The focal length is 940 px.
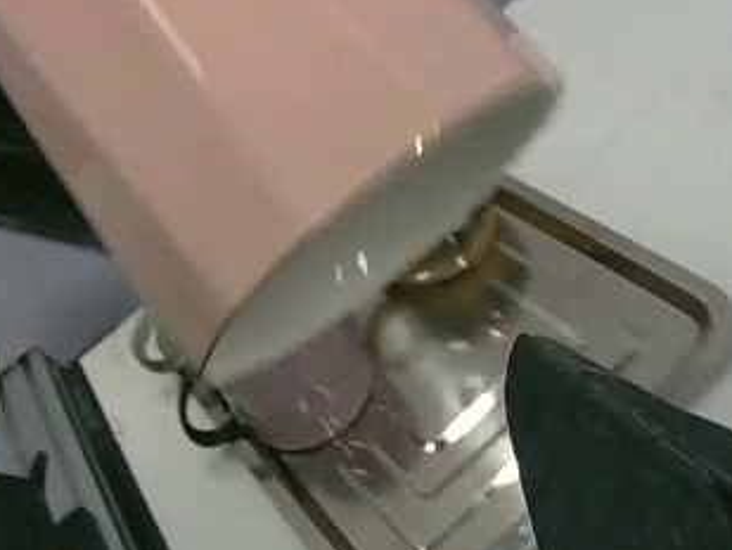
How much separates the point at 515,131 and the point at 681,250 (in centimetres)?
42.8

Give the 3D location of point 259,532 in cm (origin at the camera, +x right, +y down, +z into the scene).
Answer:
(-6.4, 15.3, 56.0)

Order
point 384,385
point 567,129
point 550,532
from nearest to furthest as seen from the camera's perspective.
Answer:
1. point 550,532
2. point 384,385
3. point 567,129

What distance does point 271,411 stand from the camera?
1.839ft

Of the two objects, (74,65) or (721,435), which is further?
(74,65)

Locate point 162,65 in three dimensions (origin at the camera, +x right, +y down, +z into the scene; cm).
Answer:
(-3.2, -3.3, 14.3)

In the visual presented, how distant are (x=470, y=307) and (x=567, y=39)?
251 mm

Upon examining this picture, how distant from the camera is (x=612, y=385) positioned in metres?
0.122

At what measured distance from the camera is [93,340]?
79.0cm

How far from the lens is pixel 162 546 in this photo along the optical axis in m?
0.586

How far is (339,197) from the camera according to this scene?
0.134 m

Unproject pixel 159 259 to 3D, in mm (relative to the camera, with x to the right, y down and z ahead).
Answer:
(-34, -3, 150)

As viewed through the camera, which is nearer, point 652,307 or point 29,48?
point 29,48

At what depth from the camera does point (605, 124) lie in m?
0.650

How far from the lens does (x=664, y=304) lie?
53.8cm

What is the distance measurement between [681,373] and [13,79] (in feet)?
1.379

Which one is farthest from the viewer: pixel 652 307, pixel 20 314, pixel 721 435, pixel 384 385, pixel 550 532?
pixel 20 314

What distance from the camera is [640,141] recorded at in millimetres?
627

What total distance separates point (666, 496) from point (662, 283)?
1.542 feet

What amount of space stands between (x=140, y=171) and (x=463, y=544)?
0.395 meters

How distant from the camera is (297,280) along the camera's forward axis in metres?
0.148

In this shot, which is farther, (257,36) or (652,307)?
(652,307)

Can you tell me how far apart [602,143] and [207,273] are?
0.536 metres
